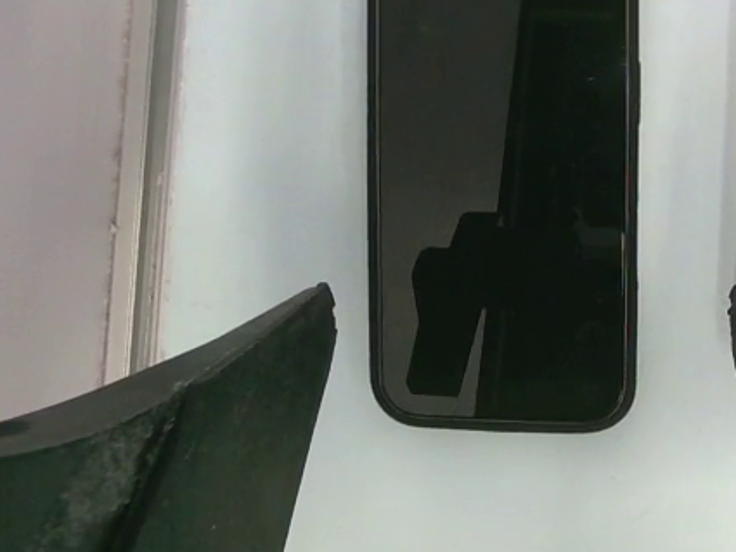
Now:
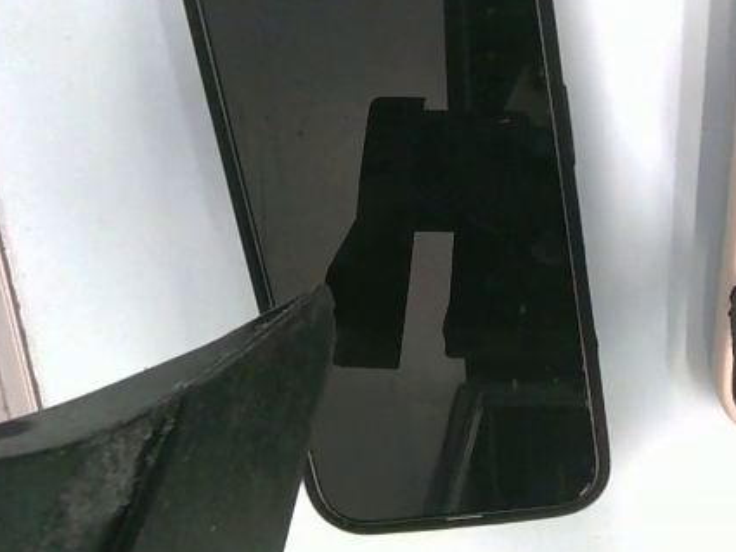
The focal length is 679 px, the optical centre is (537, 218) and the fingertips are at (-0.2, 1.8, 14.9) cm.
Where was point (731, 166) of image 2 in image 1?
out of view
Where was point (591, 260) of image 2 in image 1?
[642, 216]
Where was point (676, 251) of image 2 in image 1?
[719, 216]
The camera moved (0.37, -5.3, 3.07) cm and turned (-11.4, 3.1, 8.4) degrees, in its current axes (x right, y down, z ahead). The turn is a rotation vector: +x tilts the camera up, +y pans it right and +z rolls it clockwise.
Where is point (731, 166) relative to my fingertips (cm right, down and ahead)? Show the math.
Match in image 1: out of view, so can't triangulate
Estimated depth ~ 14.9 cm
Right of the camera = (x - centre x) * depth / focal length = (731 - 537) * 14.9 / 679 = 4.3 cm
Down from the camera = (y - centre y) * depth / focal length = (166 - 218) * 14.9 / 679 = -1.1 cm
Offset = (right, down, depth) - fingertips = (4.3, -1.1, 14.9) - (-0.2, 1.8, 14.9) = (4.5, -2.9, 0.0) cm
If I closed now, would that point be between the fingertips? no
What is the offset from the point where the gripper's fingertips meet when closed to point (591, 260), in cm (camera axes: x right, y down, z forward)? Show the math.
Match in image 1: (642, 216)
Lens distortion: small
Without the rotation = (642, 216) rotated by (11.4, -3.1, -8.4) degrees = (595, 67)
Parallax in y = 67 - 260 = -193 px
Pixels from centre = 67 - 218 = -151 px
Depth = (focal length * move down - pixels from centre * move ahead) / parallax = (679 * (-5.3) - (-151) * 3.07) / (-193) = (-3598.7 - (-463.57)) / (-193) = -3135.13 / (-193) = 16.2 cm
Right of the camera = (x - centre x) * depth / focal length = (591 - 537) * 16.2 / 679 = 1.3 cm
Down from the camera = (y - centre y) * depth / focal length = (260 - 218) * 16.2 / 679 = 1.0 cm
Offset = (right, down, depth) - fingertips = (1.3, 1.0, 16.2) - (-0.2, 1.8, 14.9) = (1.5, -0.8, 1.3) cm
If I closed now, would that point be between the fingertips? maybe
